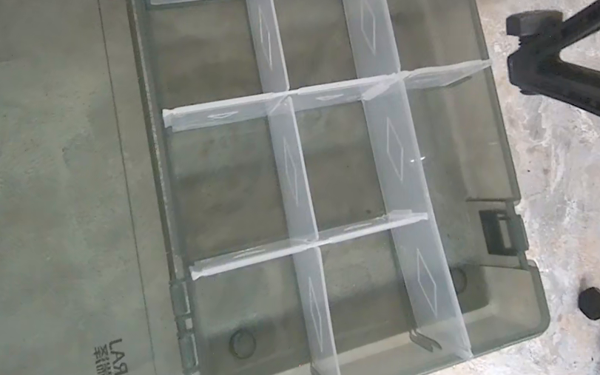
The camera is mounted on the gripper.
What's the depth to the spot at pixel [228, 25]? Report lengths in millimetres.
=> Approx. 301 millimetres.
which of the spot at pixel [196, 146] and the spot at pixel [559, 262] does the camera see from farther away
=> The spot at pixel [559, 262].
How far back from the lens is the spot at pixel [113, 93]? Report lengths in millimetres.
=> Approx. 283 millimetres.
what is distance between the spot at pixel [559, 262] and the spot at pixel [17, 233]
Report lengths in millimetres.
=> Approx. 344 millimetres.
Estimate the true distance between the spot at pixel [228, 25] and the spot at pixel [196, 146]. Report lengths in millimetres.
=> Approx. 73 millimetres.
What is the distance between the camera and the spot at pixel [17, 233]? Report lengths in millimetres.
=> Approx. 269 millimetres.
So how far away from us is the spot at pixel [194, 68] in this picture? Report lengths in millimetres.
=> Approx. 295 millimetres.
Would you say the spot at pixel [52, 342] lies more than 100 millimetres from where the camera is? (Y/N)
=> Y.
